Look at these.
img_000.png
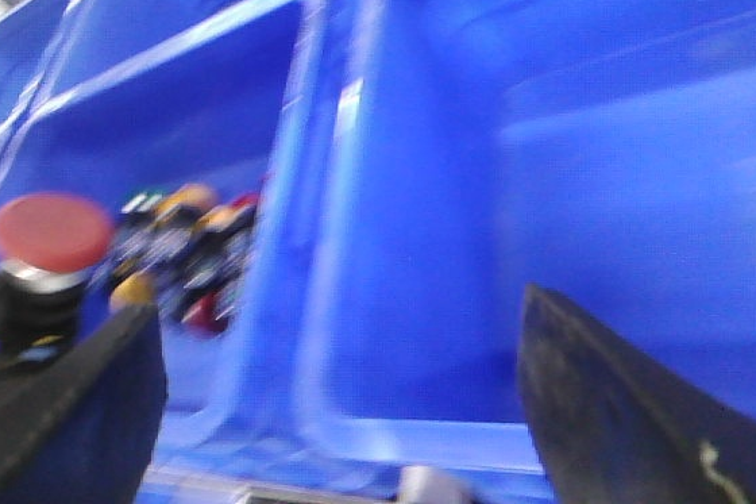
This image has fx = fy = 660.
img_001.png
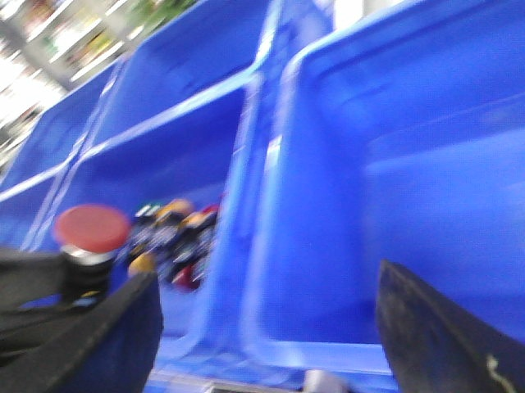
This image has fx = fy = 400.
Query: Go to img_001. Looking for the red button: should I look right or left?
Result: left
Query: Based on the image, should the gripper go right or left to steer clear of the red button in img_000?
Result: right
